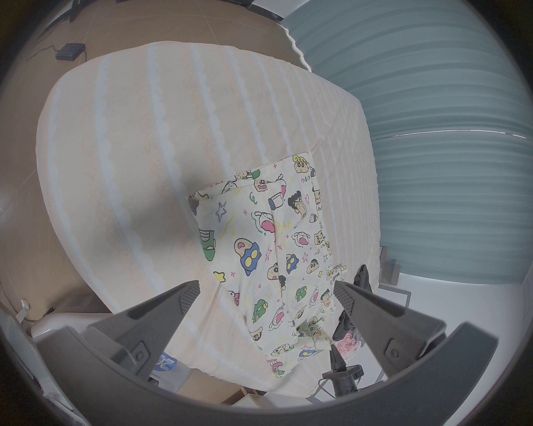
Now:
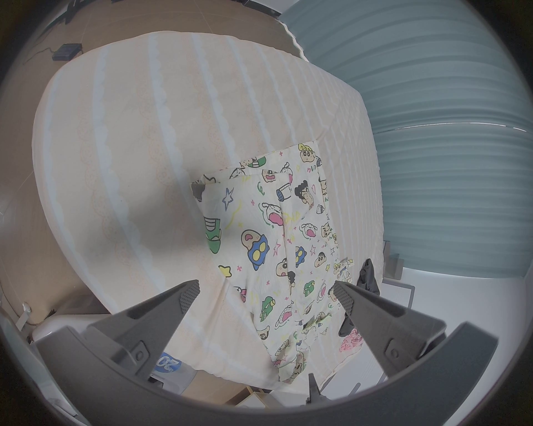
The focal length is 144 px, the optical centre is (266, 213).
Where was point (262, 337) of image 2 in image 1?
[255, 338]
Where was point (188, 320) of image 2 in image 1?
[184, 321]
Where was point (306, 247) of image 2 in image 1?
[298, 254]
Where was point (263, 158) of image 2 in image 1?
[257, 171]
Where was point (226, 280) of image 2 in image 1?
[220, 285]
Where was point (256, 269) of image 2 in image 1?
[248, 274]
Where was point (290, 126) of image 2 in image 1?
[285, 137]
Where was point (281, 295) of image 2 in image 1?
[272, 298]
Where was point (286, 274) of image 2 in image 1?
[277, 277]
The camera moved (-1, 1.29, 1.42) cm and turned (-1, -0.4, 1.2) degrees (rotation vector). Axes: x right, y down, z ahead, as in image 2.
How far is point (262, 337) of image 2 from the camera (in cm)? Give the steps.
Same point in image 1: (255, 338)
Lens distortion: too large to triangulate
Depth by eye ≈ 22.5 cm
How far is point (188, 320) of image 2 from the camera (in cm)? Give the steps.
Same point in image 1: (184, 321)
Lens distortion: too large to triangulate
Depth by eye ≈ 15.4 cm
